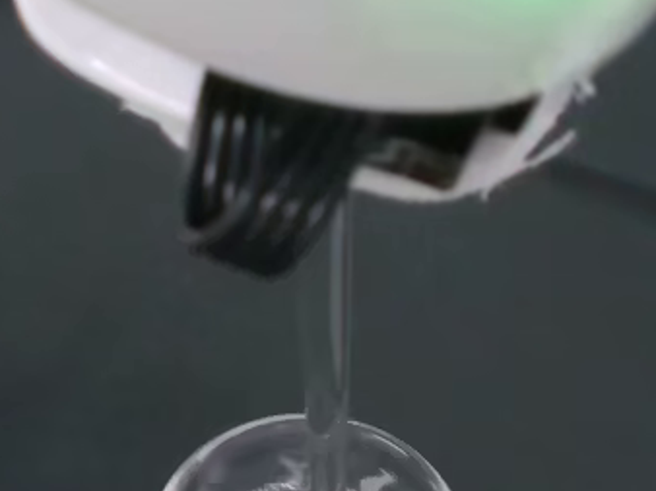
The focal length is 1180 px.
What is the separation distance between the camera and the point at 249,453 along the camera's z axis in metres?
0.262

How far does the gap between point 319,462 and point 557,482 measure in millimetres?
124

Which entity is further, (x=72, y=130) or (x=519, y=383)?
(x=72, y=130)

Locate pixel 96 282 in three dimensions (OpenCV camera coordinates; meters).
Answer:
(-0.083, 0.013, 0.421)

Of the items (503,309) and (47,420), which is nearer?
(47,420)

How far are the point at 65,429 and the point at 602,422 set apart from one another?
0.567 feet

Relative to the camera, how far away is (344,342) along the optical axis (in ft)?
1.306

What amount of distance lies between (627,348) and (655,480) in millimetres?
53

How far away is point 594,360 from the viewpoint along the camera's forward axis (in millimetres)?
402

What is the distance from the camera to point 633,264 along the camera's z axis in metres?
0.434

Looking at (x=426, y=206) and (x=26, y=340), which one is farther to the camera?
(x=426, y=206)

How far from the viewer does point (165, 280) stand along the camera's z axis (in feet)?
1.386

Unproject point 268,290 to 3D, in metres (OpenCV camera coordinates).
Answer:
(-0.021, 0.016, 0.420)

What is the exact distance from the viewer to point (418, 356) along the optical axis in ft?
1.314

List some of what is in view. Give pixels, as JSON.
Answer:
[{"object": "rod", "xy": [325, 425]}]

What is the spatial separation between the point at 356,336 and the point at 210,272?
0.195 ft

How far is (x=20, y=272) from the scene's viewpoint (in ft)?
1.386

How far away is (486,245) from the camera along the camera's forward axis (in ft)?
1.441
